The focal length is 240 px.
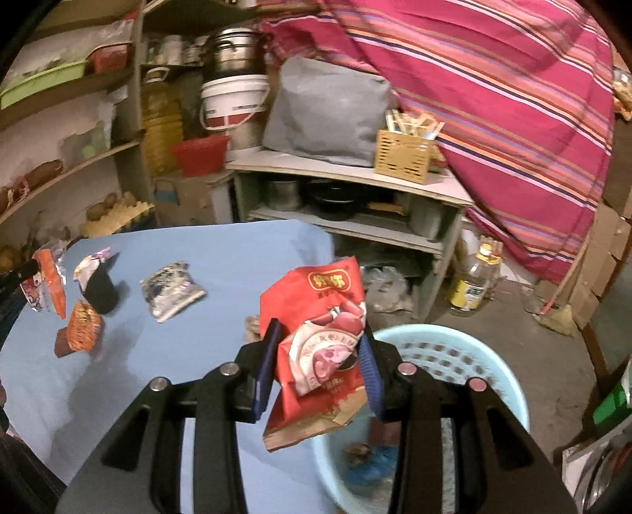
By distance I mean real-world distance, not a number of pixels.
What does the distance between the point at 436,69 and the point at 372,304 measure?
0.976 m

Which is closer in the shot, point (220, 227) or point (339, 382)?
point (339, 382)

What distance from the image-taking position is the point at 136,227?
723 millimetres

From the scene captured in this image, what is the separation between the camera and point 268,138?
0.883 meters

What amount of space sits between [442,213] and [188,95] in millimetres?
1186

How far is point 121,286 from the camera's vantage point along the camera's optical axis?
0.337 m

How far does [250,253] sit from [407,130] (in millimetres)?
537

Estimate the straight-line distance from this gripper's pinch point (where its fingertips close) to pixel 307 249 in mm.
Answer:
325

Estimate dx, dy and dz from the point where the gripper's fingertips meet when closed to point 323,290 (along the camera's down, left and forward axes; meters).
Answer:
(-0.022, -0.002, -0.012)

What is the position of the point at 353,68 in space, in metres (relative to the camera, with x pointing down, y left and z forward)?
(-0.745, -0.143, 0.729)

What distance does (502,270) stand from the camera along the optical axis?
1079 mm

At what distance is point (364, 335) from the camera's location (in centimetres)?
10.4

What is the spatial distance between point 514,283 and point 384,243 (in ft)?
2.999

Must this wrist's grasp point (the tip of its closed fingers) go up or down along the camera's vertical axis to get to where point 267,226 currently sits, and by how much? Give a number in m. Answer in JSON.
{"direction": "up", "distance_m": 0.105}

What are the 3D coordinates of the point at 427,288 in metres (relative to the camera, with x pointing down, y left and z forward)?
(0.105, -0.404, 0.822)

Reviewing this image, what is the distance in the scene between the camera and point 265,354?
0.287 ft

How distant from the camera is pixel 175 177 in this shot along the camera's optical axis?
74.3 cm

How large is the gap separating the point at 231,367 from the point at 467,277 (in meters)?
1.012

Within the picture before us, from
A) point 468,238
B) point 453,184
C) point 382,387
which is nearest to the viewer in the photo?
point 382,387

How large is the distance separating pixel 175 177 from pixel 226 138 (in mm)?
235

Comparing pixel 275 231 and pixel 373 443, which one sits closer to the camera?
pixel 373 443

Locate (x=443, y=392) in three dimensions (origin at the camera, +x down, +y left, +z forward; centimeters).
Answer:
(4.5, -4.3, 6.6)

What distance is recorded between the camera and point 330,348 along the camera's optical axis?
0.329 ft

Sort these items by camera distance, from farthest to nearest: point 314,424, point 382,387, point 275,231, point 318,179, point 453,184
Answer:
point 318,179 > point 453,184 > point 275,231 > point 314,424 > point 382,387

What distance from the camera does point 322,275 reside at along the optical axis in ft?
0.401

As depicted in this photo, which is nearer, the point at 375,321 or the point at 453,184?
the point at 453,184

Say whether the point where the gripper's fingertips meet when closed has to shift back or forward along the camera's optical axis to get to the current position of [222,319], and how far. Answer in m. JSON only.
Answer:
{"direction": "forward", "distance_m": 0.172}
